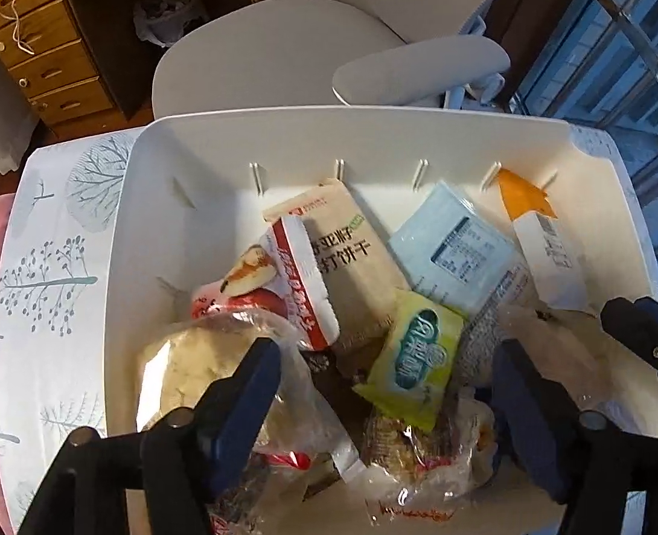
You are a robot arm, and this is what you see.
Estimate the distance between the camera and the point at column 186, row 169.
=> 234 millimetres.
Given the point at column 154, row 141 and the point at column 96, row 161, return the one farther from the camera.
=> The point at column 96, row 161.
Checking: how far is the point at column 403, row 146 from my camera right now?
=> 231 millimetres.
Depth difference? the point at column 632, row 139 vs. the point at column 637, row 267.
=> 857 millimetres.
